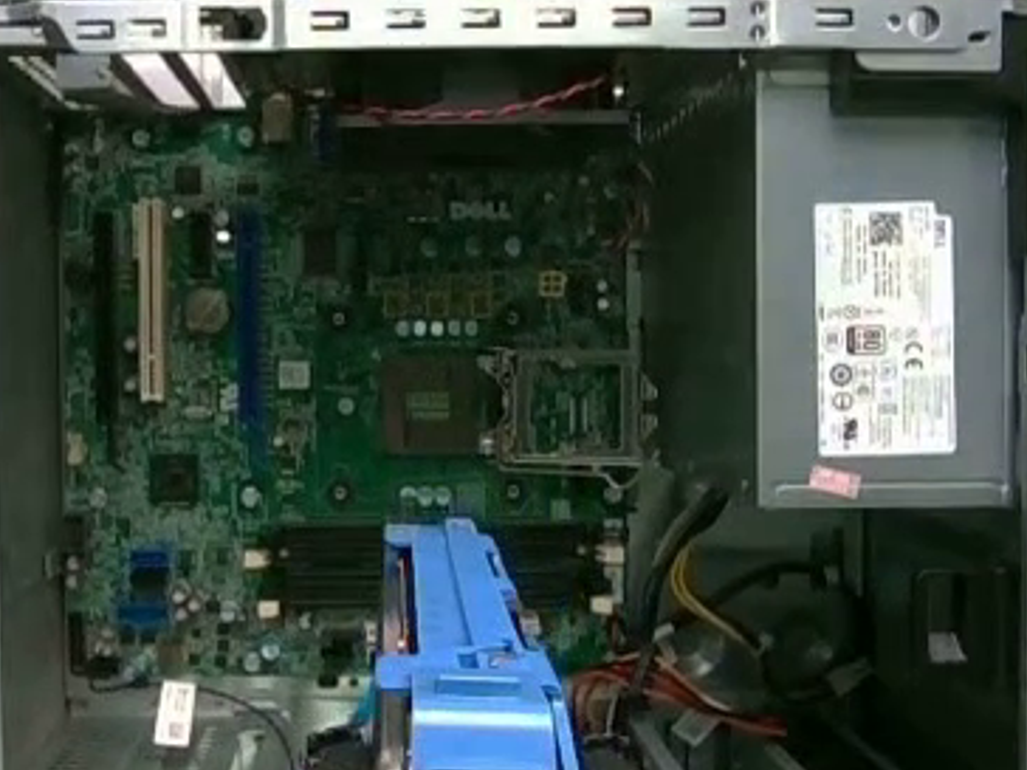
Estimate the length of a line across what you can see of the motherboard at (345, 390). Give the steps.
Real size: about 24.5 cm
Edges: (66, 390), (647, 390)
Apparent size = 647 - 66 = 581 px
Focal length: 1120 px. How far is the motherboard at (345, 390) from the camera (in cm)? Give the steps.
Depth = focal length * real size / apparent size = 1120 * 24.5 / 581 = 47.2 cm
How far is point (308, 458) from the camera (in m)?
0.481
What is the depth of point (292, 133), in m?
0.462
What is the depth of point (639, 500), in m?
0.491
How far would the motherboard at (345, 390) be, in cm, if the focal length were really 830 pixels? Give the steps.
Depth = focal length * real size / apparent size = 830 * 24.5 / 581 = 35.0 cm
